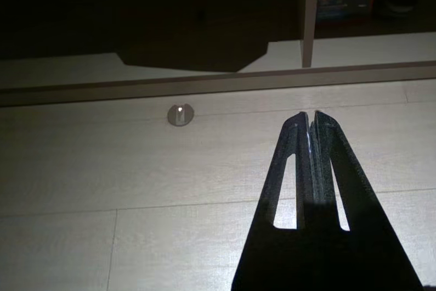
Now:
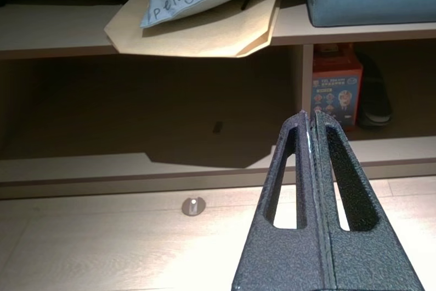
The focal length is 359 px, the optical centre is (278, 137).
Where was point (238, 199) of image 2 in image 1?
[230, 106]
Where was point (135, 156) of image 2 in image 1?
[105, 58]
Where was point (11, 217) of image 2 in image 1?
out of view
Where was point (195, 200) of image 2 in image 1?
[182, 107]
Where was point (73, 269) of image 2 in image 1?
[57, 188]
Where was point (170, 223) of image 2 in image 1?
[155, 135]
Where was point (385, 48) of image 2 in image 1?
out of view
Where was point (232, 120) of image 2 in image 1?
[219, 8]
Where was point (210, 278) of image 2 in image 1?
[204, 197]
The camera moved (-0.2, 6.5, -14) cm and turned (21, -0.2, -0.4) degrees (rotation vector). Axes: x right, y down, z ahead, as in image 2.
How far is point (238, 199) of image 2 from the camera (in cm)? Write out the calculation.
Match in image 1: (230, 106)
Lens distortion: small
Corrected for the turn = (230, 106) rotated by (-21, 0.2, 0.4) degrees = (229, 240)
Shift in y = 240 - 199 = 41 px
Pixels from centre = 240 - 137 = 103 px
Depth = (focal length · move down - pixels from centre · move ahead) / shift = (359 · 6.5 - 103 · (-14)) / 41 = (2333.5 - (-1442)) / 41 = 3775.5 / 41 = 92.1 cm
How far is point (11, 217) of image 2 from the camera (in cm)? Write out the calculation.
Match in image 1: out of view, so can't triangulate
Depth by eye ≈ 90.3 cm
